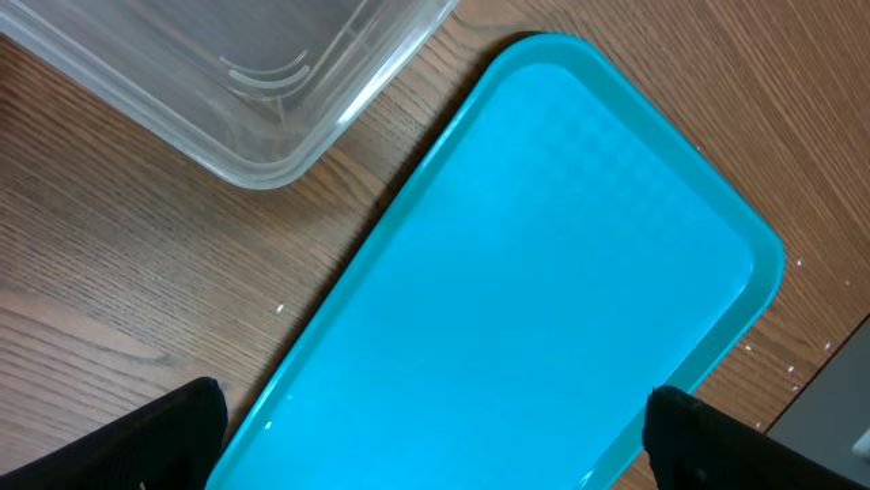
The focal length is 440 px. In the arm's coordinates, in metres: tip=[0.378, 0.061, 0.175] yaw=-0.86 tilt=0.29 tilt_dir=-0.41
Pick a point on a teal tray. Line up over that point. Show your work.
Teal tray: pixel (563, 276)
Where the gripper would land: (355, 205)
Gap right in the picture: about 0.143 m
Gap up in the picture: about -0.060 m
Picture right, in the arm's axes = (cos(yaw), sin(yaw)) = (cos(-0.86), sin(-0.86)) = (0.652, -0.758)
Picture up, in the arm's axes = (-sin(yaw), cos(yaw)) = (0.758, 0.652)
Move = gap right * picture right + gap up * picture up = 0.143 * (0.652, -0.758) + (-0.060) * (0.758, 0.652) = (0.048, -0.148) m
Goal = tip + move = (0.378, 0.061) + (0.048, -0.148) = (0.426, -0.087) m
Distance to move = sqrt(0.048^2 + (-0.148)^2) = 0.156 m
Already lined up (within 0.02 m)? 0.156 >= 0.02, so no
